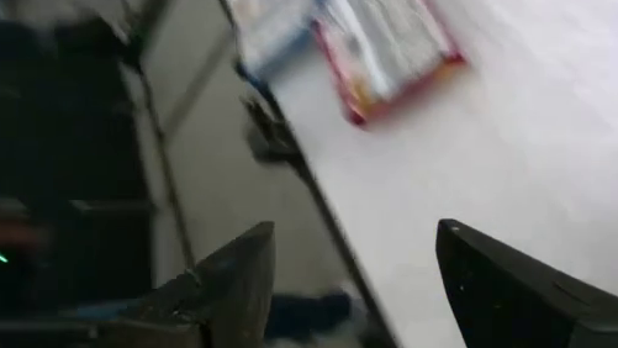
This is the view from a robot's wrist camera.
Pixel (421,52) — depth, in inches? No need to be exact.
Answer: Approx. 12 inches
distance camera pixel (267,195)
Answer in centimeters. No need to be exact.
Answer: Approx. 171 centimeters
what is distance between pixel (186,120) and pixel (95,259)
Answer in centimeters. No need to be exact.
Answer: Approx. 90 centimeters
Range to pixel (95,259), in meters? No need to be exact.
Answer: Approx. 2.16 meters
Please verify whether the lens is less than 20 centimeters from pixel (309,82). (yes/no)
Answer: No
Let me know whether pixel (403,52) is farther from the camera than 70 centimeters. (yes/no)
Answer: No
